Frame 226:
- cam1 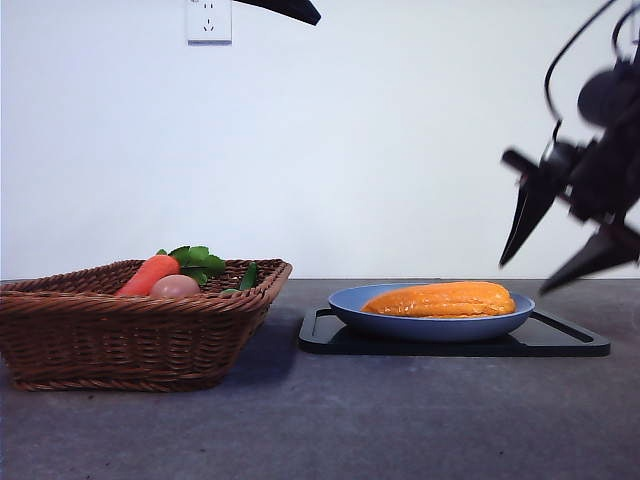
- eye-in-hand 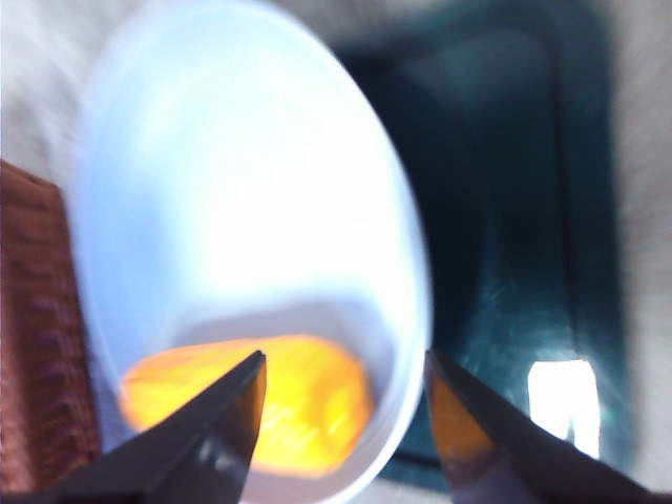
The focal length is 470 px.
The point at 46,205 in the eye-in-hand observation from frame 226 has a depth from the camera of 30.4 centimetres.
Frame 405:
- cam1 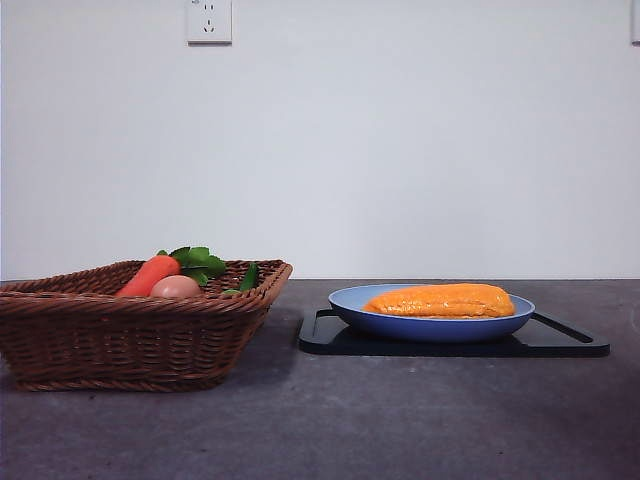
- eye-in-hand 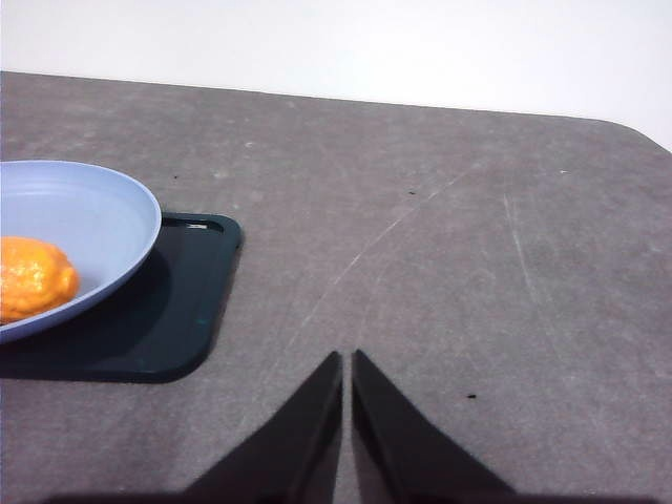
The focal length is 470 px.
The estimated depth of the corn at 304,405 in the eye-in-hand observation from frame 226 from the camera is 15.3 centimetres.
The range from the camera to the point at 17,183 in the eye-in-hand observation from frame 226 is 28.5 centimetres.
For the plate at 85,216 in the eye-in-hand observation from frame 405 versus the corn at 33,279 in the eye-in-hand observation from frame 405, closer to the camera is the corn.
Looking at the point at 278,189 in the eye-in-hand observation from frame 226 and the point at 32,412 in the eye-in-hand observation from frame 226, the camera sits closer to the point at 278,189 in the eye-in-hand observation from frame 226.
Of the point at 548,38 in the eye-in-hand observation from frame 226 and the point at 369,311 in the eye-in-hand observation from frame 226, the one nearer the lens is the point at 548,38 in the eye-in-hand observation from frame 226.
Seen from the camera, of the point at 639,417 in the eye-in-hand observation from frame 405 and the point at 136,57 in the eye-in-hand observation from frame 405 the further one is the point at 136,57 in the eye-in-hand observation from frame 405.
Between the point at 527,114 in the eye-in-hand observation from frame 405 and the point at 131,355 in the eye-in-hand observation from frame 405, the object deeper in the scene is the point at 527,114 in the eye-in-hand observation from frame 405.
